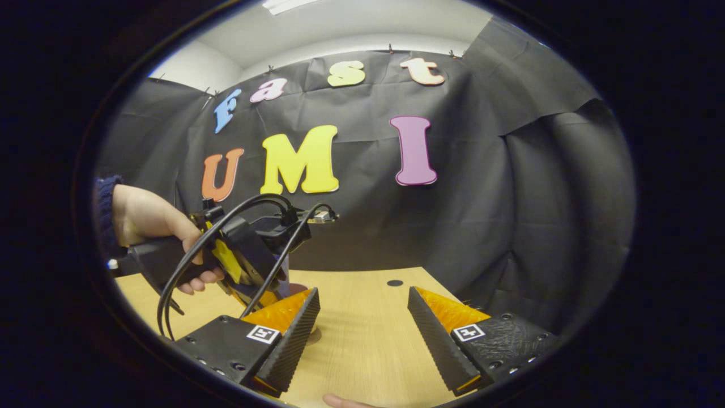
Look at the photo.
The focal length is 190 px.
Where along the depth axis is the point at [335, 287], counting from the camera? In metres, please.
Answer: 0.510 metres
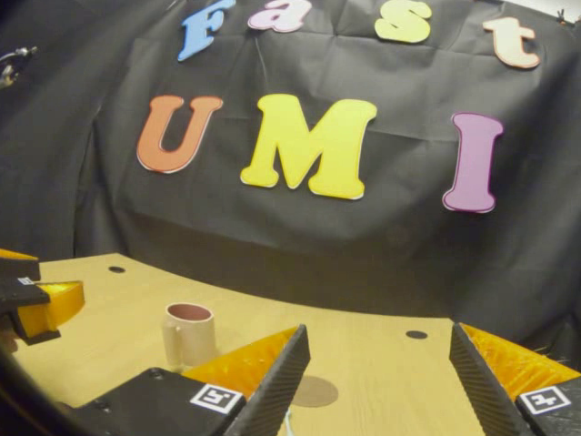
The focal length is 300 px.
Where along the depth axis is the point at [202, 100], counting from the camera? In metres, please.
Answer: 0.930 metres
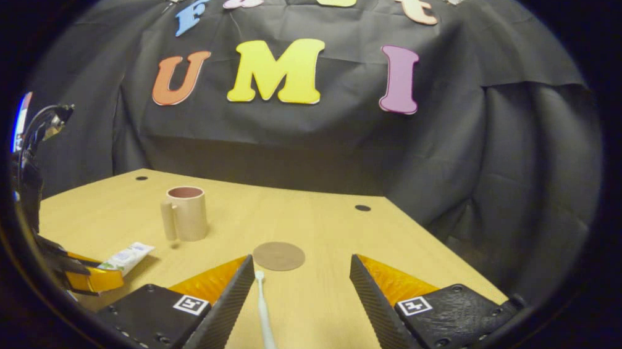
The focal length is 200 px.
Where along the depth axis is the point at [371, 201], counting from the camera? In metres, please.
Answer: 0.642 metres
